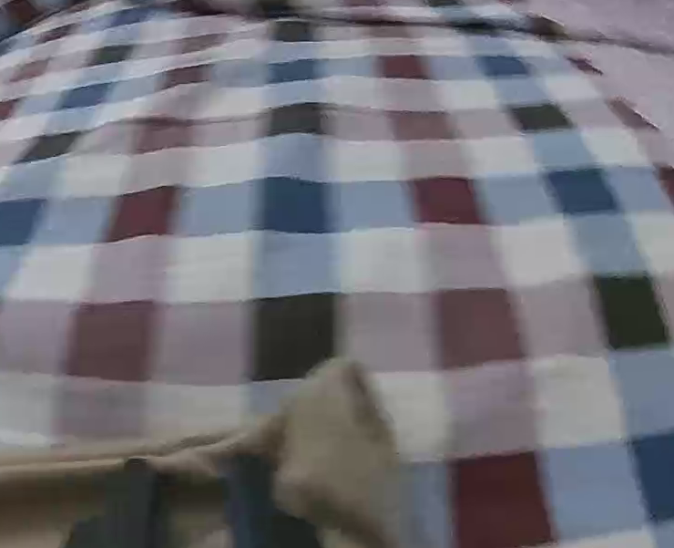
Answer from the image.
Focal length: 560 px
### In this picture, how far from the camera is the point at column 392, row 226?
Somewhere near 0.174 meters.

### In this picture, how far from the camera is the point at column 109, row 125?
Somewhere near 0.218 meters.

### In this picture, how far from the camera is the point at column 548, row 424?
Somewhere near 0.128 meters.

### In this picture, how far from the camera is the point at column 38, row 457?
Somewhere near 0.109 meters.

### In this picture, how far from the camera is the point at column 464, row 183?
Somewhere near 0.189 meters.

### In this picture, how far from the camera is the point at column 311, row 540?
Somewhere near 0.089 meters.

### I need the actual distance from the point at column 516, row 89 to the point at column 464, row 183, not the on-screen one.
Approximately 0.078 meters.

